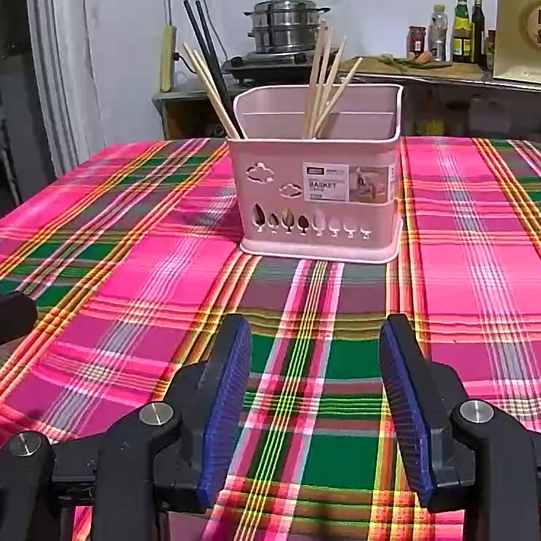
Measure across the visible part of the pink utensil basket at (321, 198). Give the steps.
Actual size ≈ 14.2 cm
Opposite edges: (233, 173), (399, 173)
Apparent size = 399 − 233 = 166 px
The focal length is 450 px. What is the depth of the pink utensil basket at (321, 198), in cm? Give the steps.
Distance = focal length × actual size / apparent size = 450 × 14.2 / 166 = 38.5 cm
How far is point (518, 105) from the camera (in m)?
1.504
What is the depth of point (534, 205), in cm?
46.6
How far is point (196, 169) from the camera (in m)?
0.632
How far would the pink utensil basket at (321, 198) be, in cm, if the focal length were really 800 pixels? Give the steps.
Distance = focal length × actual size / apparent size = 800 × 14.2 / 166 = 68.4 cm
